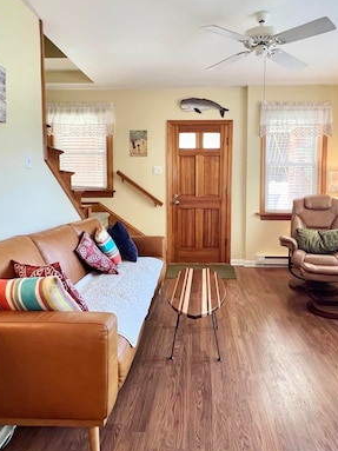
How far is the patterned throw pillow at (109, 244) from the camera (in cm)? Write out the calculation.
Endpoints: (97, 229), (119, 265)
Actual size ≈ 38.1 cm
Apparent size = √((119 − 97)² + (265 − 229)²) = 42 px
Focal length ≈ 310 px
Depth = focal length × actual size / apparent size = 310 × 38.1 / 42 = 281.2 cm
